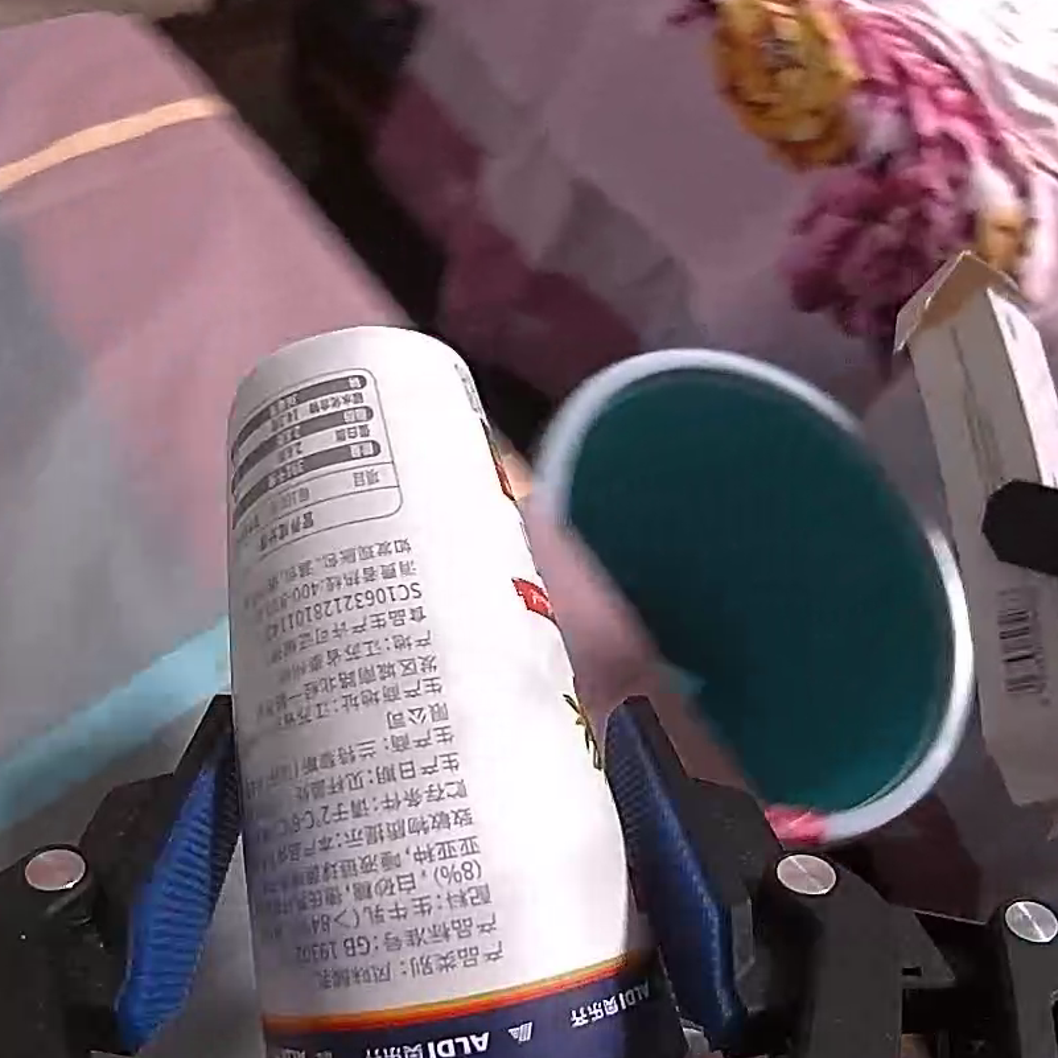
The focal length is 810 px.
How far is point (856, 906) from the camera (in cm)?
6.8
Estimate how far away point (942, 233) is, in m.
0.339
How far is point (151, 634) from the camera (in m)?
0.199
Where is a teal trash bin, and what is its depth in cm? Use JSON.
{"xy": [803, 602], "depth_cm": 44.3}
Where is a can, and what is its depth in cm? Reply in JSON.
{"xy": [458, 978], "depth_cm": 7.9}
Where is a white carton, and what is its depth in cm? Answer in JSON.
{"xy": [993, 418], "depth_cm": 15.6}
